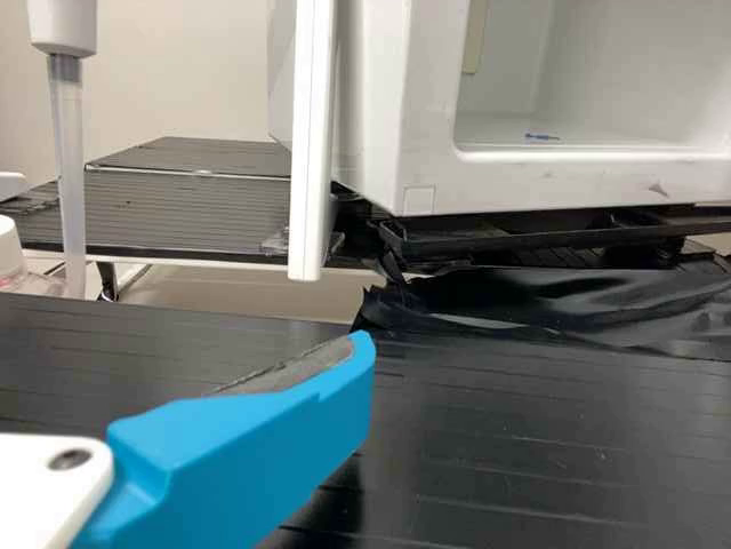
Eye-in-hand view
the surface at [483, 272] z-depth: 0.308 m
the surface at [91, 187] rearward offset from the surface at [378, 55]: 0.260 m
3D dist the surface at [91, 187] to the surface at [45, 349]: 0.341 m
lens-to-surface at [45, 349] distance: 0.228 m
